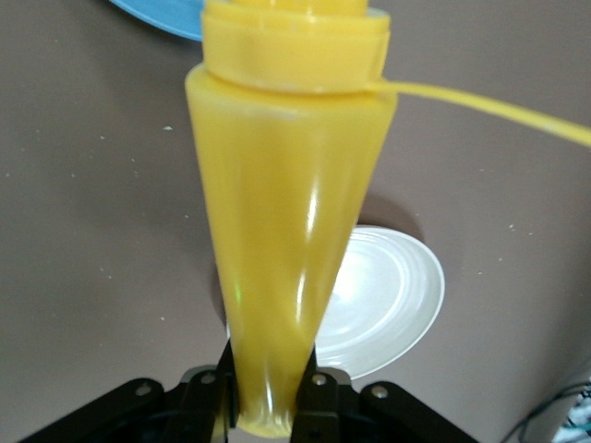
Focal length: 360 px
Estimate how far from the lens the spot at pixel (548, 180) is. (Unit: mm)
319 millimetres, roughly.
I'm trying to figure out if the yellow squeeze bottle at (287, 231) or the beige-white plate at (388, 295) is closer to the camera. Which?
The yellow squeeze bottle is the nearer one.
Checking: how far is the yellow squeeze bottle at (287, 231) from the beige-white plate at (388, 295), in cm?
Close to 25.4 centimetres.
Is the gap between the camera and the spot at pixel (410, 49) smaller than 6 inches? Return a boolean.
false
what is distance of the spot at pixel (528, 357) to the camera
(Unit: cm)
Approximately 47.9 centimetres.
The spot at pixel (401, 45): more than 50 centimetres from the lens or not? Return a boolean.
false
